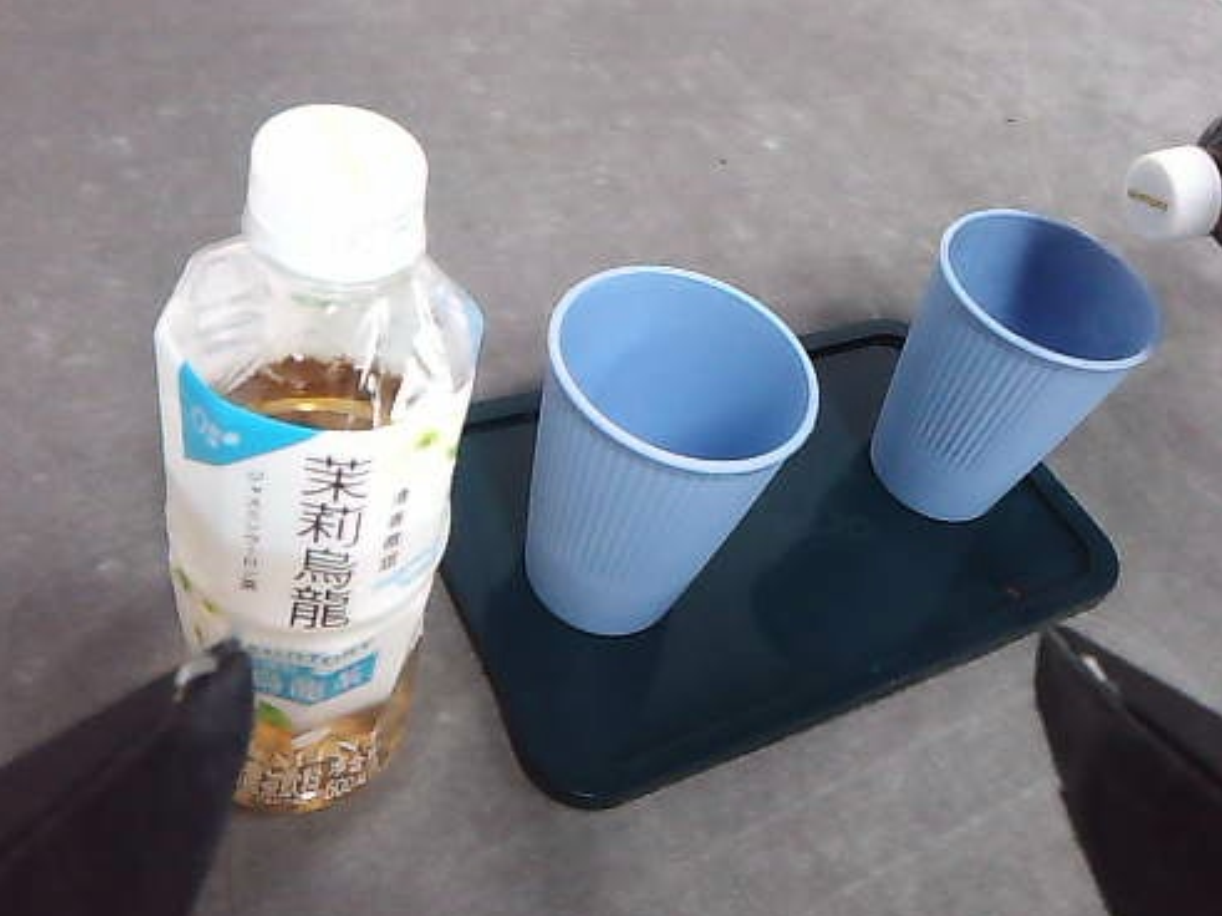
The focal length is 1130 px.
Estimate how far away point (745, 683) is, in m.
0.39
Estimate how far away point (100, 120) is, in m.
0.52
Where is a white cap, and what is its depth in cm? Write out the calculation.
Pixel: (334, 212)
Edge pixels: (250, 191), (424, 197)
Span in pixels = sqrt((424 - 250)^2 + (197 - 191)^2) = 174 px
True span: about 3.0 cm
Depth = focal length * true span / span in pixels = 1130 * 3.0 / 174 = 19.5 cm
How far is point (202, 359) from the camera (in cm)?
21.1
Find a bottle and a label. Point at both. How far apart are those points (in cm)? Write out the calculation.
Bottle: at (317, 344), depth: about 21.1 cm
Label: at (307, 531), depth: about 22.9 cm
Gap across the image: about 3.8 cm
Depth gap = 22.9 - 21.1 = 1.8 cm
Total distance = sqrt(gap across the image^2 + depth gap^2) = sqrt(3.8^2 + 1.8^2) = 4.2 cm
